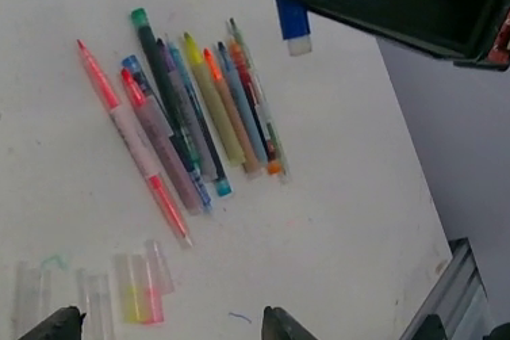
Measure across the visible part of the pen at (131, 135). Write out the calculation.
True size ≈ 14.2 cm
Opposite edges: (82, 42), (190, 244)
Apparent size = √((190 − 82)² + (244 − 42)²) = 229 px
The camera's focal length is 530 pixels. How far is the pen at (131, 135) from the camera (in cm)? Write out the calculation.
Distance from the camera = focal length × true size ÷ apparent size = 530 × 14.2 ÷ 229 = 32.9 cm
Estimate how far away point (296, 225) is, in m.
0.451
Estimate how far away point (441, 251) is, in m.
0.688
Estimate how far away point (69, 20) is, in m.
0.319
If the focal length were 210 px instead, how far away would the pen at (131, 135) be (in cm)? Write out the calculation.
Distance from the camera = focal length × true size ÷ apparent size = 210 × 14.2 ÷ 229 = 13.0 cm
